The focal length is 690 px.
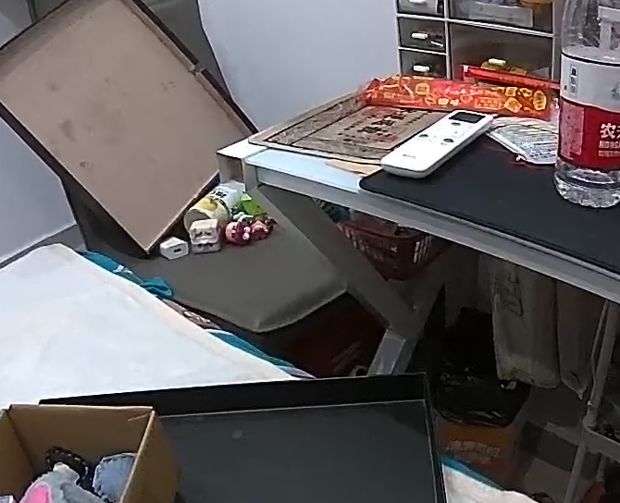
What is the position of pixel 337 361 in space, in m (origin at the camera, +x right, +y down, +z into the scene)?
(0.045, 0.177, 1.113)

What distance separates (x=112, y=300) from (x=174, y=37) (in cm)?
56.0

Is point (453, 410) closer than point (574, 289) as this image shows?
No

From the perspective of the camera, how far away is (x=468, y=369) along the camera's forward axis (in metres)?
1.014

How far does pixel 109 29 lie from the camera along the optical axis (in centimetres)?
114.7

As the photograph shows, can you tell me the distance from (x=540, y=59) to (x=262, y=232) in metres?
0.531

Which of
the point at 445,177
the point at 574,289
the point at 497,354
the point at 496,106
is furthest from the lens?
the point at 497,354

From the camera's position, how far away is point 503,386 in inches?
38.32

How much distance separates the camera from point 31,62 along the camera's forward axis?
3.385 feet

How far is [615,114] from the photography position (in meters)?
0.493

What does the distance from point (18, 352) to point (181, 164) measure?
0.466 metres

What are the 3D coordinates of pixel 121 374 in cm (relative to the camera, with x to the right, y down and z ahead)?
(-21.8, 14.0, 76.8)

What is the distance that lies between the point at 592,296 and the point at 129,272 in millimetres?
660

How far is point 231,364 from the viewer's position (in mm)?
752

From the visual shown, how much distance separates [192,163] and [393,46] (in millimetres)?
397

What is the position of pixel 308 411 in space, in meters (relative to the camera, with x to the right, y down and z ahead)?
(-0.001, 0.159, 0.674)

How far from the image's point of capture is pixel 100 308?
899 mm

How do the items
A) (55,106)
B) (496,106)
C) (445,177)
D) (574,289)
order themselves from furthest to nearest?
(55,106) > (574,289) > (496,106) > (445,177)

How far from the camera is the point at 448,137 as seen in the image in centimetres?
64.1

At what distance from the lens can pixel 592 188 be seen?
52.9cm

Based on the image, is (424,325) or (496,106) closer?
(496,106)

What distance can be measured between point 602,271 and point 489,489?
22.0cm
